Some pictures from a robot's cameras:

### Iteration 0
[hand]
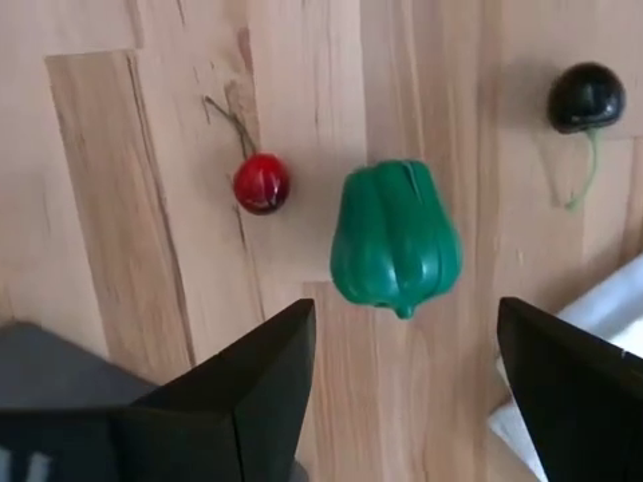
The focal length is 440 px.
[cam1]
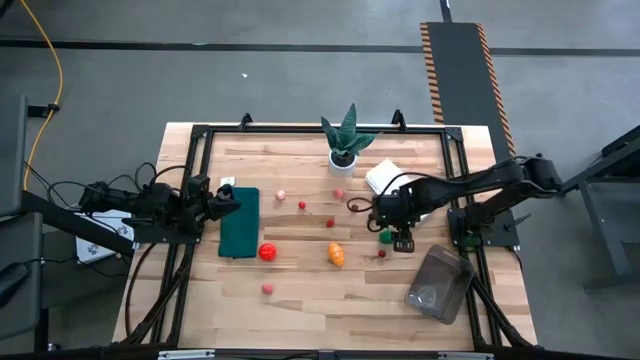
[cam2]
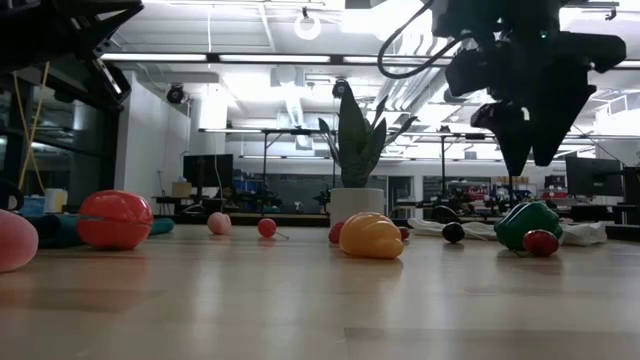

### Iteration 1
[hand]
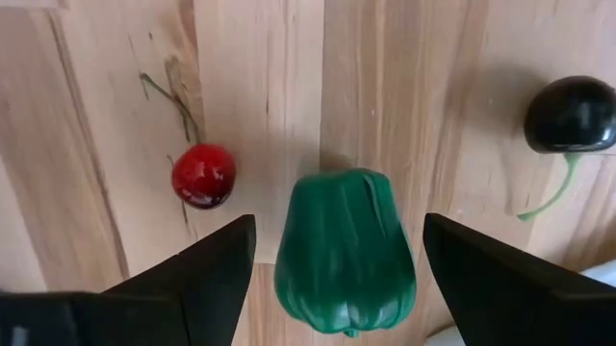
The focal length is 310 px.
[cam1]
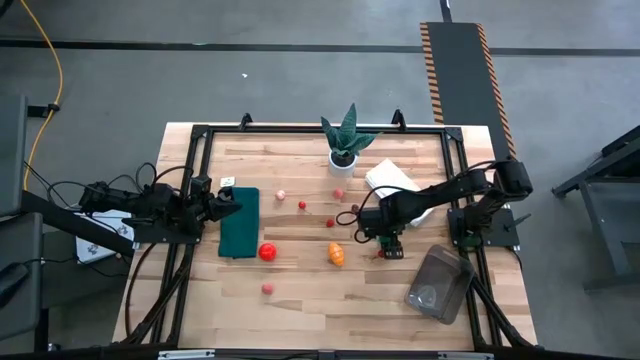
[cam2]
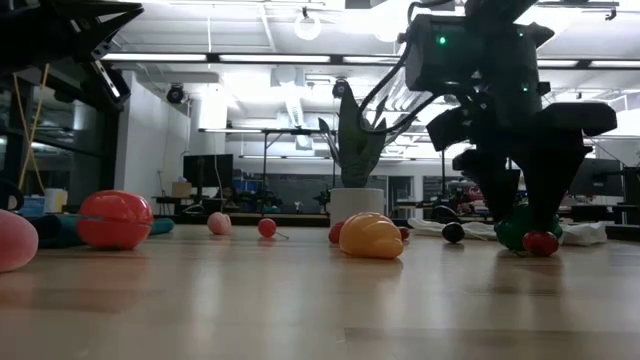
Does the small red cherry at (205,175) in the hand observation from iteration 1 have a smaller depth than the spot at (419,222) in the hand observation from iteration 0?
yes

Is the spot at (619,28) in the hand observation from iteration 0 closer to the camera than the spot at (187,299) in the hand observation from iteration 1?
no

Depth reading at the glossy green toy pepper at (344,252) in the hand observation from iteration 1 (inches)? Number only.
3.5

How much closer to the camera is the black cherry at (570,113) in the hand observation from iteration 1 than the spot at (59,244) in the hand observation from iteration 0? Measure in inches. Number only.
4.8

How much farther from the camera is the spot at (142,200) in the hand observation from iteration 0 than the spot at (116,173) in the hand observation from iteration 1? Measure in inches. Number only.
2.9

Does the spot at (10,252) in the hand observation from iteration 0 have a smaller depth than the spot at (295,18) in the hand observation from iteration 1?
no

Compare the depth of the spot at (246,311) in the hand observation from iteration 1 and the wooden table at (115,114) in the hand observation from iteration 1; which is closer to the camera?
wooden table at (115,114) in the hand observation from iteration 1

